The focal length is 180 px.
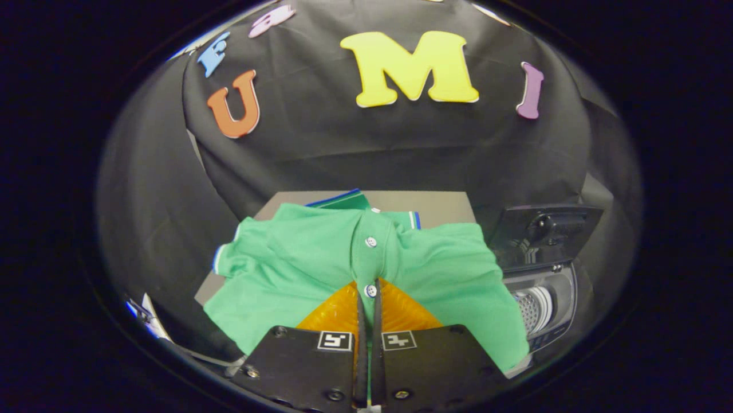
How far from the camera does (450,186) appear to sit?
0.658 metres

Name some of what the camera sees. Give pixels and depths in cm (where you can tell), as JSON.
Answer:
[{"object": "grey table", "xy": [435, 205], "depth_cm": 26.5}, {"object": "green polo shirt", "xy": [298, 269], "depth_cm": 16.3}, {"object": "small washing machine", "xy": [544, 304]}]

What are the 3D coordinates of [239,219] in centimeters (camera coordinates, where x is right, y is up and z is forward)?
(-73.1, -6.2, 82.2)

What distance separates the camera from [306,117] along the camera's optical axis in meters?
0.503

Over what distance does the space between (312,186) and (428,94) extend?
0.577 metres

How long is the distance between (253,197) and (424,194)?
2.716ft

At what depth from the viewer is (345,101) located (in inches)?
17.93

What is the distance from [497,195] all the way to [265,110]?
99.0cm

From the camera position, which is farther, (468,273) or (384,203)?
(384,203)

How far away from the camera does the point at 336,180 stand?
0.690m

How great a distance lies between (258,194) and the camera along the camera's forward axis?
29.96 inches

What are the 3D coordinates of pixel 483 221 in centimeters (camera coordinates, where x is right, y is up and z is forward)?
(54.1, -6.4, 77.4)

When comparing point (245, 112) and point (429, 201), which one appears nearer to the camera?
point (429, 201)

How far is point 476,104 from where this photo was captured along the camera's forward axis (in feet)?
1.323

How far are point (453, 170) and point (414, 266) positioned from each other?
1.843 ft

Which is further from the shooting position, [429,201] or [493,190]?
[493,190]

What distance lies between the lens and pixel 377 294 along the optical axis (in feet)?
0.387

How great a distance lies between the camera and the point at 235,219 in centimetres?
78.5
